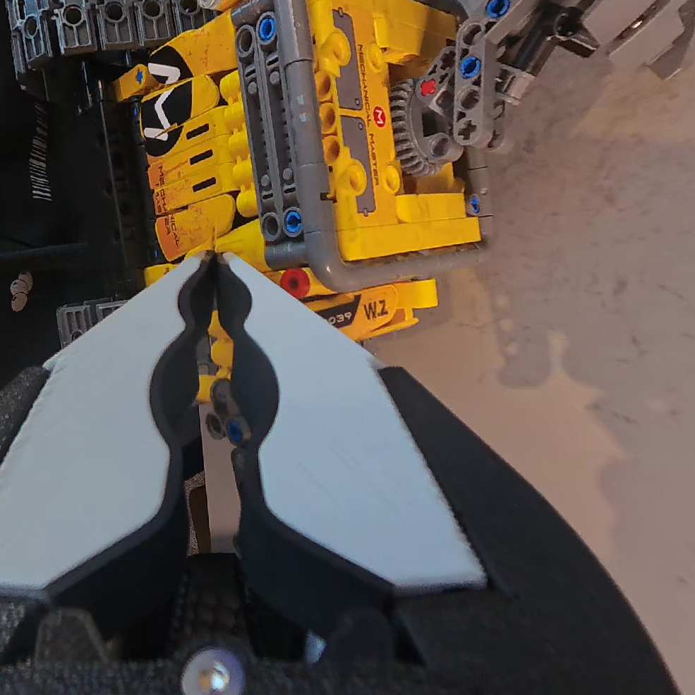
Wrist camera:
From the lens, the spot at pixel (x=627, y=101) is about 19 cm away.
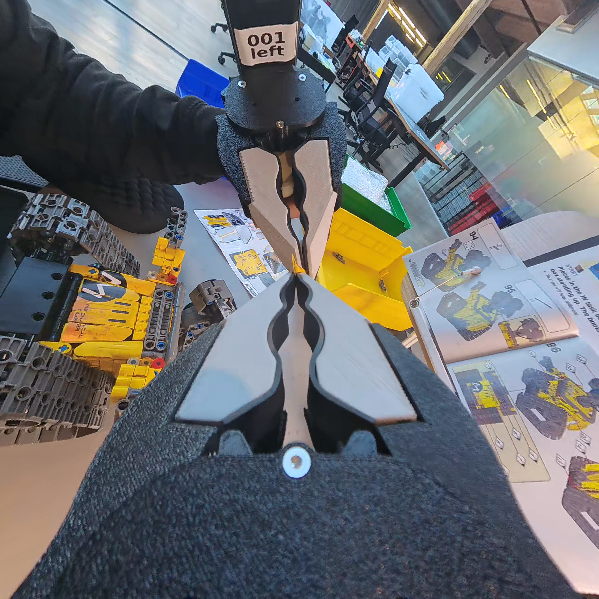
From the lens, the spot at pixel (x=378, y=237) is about 60 cm away.
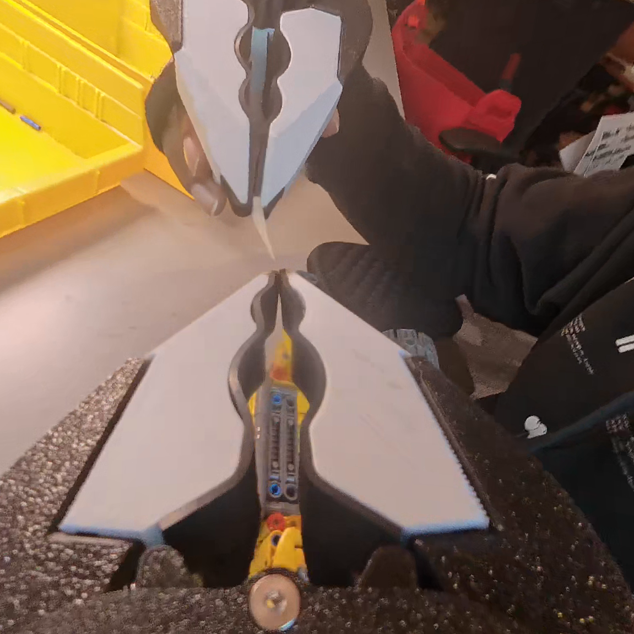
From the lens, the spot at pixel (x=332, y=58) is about 17 cm away.
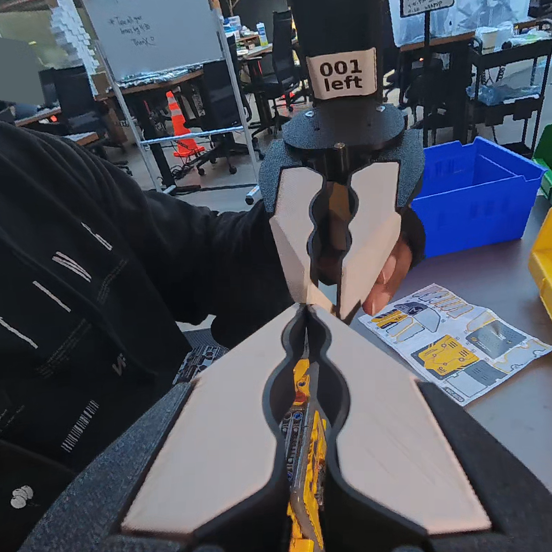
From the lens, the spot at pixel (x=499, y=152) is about 64 cm away.
